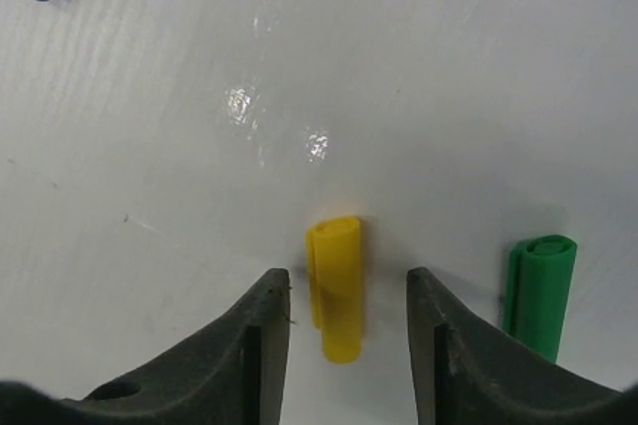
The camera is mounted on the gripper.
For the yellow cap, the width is 0.6 in.
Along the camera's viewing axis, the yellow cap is 5.5 in out.
